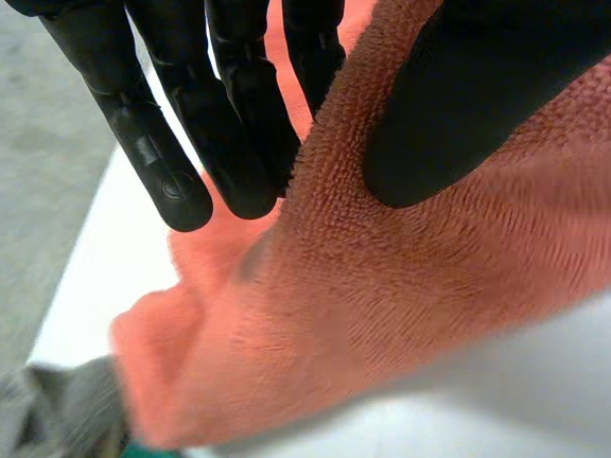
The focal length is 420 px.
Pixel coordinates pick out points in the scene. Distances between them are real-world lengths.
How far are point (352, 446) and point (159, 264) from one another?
25.1 cm

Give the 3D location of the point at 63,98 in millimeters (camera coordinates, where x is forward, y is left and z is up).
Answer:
(589, 351, 190)

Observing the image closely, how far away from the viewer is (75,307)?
486mm

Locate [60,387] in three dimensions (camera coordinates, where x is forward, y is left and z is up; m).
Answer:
(0.254, 0.151, -0.098)

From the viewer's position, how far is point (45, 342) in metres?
0.521

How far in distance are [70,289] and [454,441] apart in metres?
0.511

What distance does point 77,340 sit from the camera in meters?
0.439

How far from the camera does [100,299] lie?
1.445ft

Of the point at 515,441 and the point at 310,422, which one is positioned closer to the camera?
the point at 515,441

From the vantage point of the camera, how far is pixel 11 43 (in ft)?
1.791

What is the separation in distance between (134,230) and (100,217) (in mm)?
145

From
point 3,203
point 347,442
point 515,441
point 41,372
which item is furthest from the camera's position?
point 3,203

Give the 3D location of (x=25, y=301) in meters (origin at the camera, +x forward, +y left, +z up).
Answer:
(0.546, 0.373, -0.097)

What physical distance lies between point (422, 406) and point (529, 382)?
0.042 metres

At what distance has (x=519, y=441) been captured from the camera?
150 millimetres

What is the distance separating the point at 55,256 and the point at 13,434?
41.5 cm

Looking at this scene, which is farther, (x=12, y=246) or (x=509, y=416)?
(x=12, y=246)

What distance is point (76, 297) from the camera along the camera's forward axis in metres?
0.496

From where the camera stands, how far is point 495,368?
0.529 ft

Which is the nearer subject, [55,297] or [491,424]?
[491,424]

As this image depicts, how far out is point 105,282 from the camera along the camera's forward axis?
17.59 inches

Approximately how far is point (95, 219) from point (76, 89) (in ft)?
0.671

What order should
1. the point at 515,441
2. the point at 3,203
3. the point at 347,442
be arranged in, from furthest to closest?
the point at 3,203
the point at 347,442
the point at 515,441
